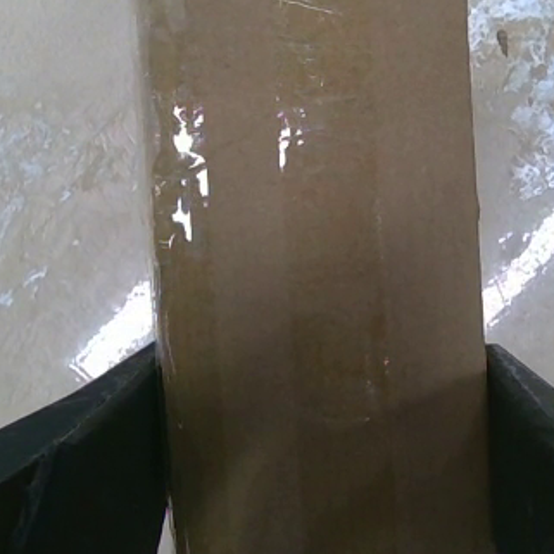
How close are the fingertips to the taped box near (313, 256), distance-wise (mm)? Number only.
36
